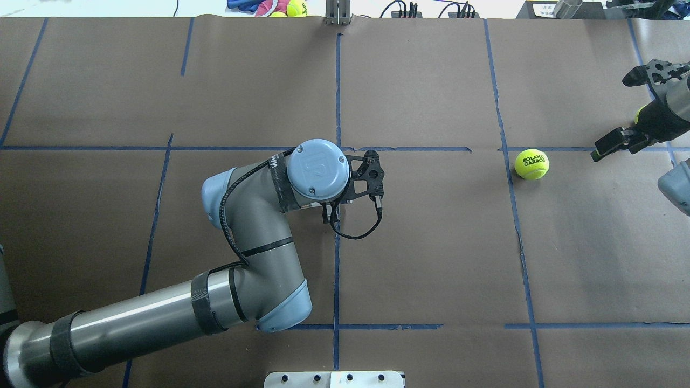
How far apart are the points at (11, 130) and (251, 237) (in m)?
0.824
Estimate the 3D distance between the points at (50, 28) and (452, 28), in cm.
109.1
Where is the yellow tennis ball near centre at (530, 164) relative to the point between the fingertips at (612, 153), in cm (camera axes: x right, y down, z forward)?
-15.2, 1.9, 4.0
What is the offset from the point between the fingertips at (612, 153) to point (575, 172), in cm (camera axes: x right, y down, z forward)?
-1.3, 3.3, 10.4
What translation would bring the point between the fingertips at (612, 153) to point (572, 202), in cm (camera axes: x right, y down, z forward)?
-4.0, 10.3, 7.3
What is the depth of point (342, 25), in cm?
102.0
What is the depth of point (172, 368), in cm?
72.6
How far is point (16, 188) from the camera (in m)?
0.853
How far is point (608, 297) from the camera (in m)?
0.785
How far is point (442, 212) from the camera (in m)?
0.844
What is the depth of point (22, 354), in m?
0.440
